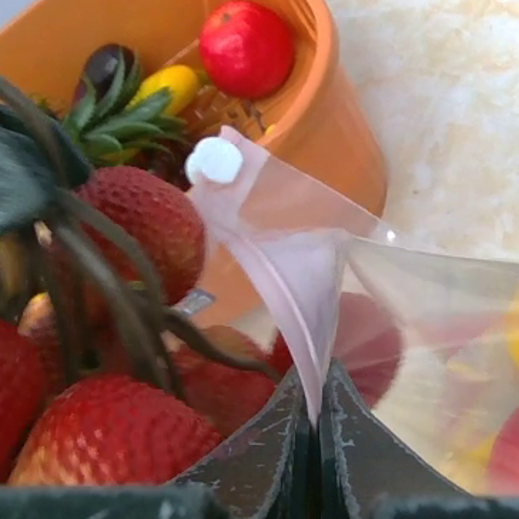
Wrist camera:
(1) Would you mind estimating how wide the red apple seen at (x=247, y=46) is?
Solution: 7.9 centimetres
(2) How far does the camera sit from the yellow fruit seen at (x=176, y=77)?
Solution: 51.5 centimetres
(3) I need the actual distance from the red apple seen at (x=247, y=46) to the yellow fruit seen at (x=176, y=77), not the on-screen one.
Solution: 6.9 centimetres
